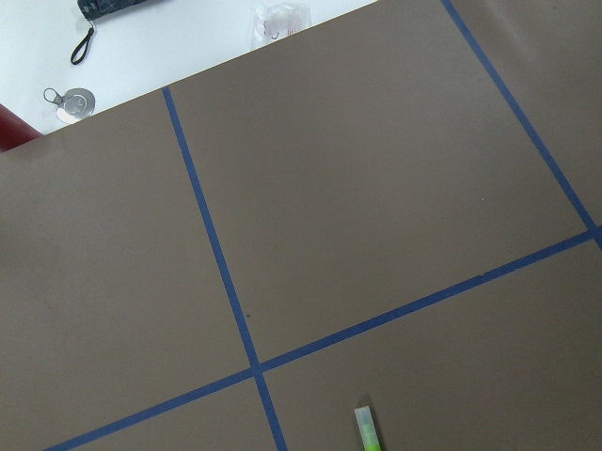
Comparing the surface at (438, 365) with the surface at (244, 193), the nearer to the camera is the surface at (438, 365).
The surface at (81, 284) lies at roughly 21.3 inches from the camera.
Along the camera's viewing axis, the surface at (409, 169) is 20.9 inches out.
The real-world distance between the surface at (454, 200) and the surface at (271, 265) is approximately 9.0 inches.
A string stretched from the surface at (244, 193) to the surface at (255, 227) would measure 1.9 inches.
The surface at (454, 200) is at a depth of 20.2 inches.
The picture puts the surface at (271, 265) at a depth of 20.4 inches.
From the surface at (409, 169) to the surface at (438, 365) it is 9.0 inches.
